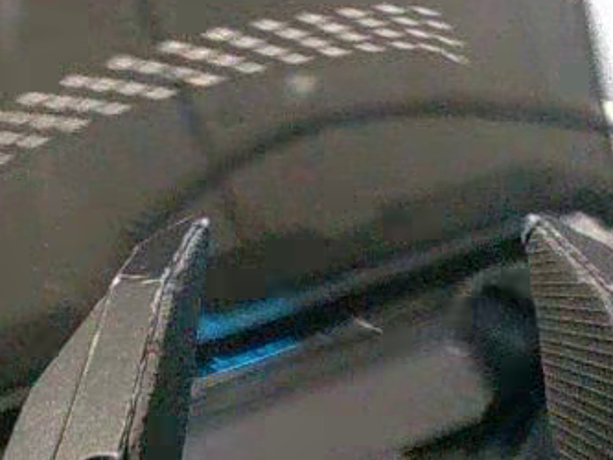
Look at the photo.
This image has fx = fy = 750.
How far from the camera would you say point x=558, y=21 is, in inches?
The depth is 15.8in.
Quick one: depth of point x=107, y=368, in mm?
I'd say 79mm.
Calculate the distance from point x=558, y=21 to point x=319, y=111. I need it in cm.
About 14.2cm apart.
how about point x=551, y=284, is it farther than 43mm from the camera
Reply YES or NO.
YES
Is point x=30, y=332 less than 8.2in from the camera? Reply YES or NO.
NO
